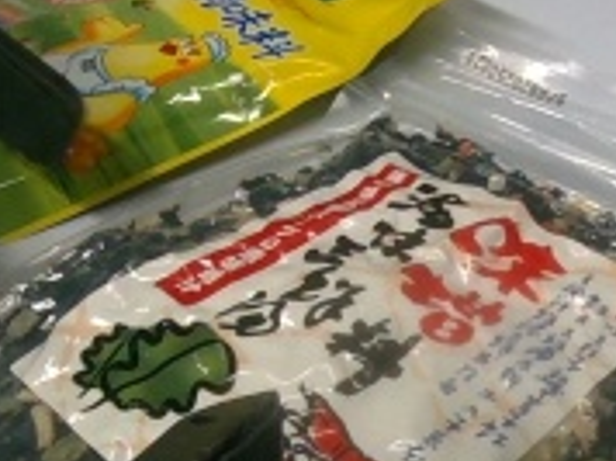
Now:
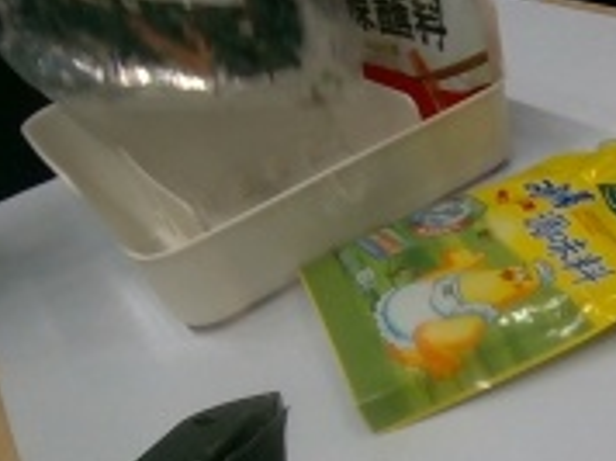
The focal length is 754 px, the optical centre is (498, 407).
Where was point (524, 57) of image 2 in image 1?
out of view
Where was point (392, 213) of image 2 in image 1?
out of view
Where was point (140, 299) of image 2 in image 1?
out of view
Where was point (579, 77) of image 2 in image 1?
out of view
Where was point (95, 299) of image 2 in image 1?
out of view
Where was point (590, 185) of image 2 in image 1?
out of view
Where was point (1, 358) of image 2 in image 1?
out of view
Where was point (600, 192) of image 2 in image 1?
out of view
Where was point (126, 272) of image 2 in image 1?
out of view
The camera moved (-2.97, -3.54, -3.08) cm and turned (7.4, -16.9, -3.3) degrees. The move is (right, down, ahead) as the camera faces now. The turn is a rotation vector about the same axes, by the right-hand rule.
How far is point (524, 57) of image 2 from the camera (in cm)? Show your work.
Match in image 1: out of view, so can't triangulate
Depth ≈ 55.6 cm
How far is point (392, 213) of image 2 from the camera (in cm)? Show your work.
Match in image 1: out of view, so can't triangulate
Depth ≈ 40.2 cm
